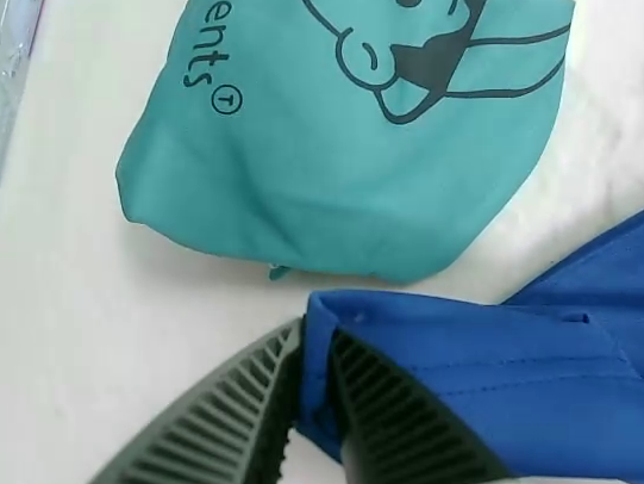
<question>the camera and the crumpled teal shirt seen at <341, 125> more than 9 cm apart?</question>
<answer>yes</answer>
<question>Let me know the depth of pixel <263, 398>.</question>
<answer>approx. 10.3 cm</answer>
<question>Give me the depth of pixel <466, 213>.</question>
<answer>approx. 21.8 cm</answer>
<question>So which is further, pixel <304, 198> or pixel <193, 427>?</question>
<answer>pixel <304, 198></answer>
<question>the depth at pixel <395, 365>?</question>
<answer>approx. 11.3 cm</answer>
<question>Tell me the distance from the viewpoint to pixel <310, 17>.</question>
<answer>approx. 21.0 cm</answer>
